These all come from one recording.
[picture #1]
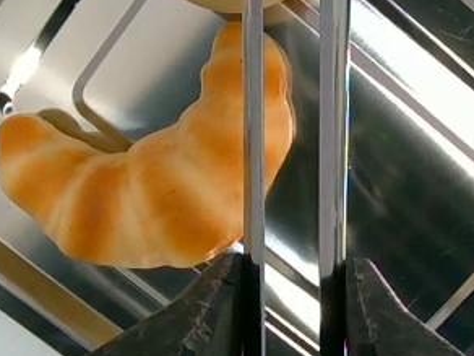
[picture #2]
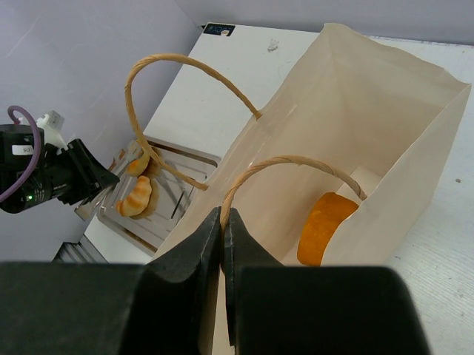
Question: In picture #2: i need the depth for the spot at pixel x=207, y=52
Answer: 790 mm or so.

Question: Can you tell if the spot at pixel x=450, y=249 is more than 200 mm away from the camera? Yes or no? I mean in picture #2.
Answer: Yes.

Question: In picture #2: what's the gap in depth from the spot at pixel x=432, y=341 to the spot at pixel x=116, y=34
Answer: 338 mm farther.

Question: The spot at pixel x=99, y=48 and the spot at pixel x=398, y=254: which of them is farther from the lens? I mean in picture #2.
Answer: My answer is the spot at pixel x=99, y=48.

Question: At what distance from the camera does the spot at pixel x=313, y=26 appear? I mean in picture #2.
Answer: About 631 mm from the camera.

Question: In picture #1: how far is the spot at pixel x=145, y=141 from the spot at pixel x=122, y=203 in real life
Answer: ~23 mm

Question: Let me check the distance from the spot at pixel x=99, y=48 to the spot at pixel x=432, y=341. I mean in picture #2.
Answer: Around 856 mm.

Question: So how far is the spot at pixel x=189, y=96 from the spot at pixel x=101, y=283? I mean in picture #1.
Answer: About 89 mm.

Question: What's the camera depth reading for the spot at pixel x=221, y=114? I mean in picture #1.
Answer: I'd say 226 mm.

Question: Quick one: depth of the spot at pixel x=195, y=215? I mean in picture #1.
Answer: Depth: 226 mm.

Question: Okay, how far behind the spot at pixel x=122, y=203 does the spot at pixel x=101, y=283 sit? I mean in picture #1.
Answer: That's about 50 mm.

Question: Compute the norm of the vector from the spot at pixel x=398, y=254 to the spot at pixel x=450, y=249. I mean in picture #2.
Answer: roughly 64 mm

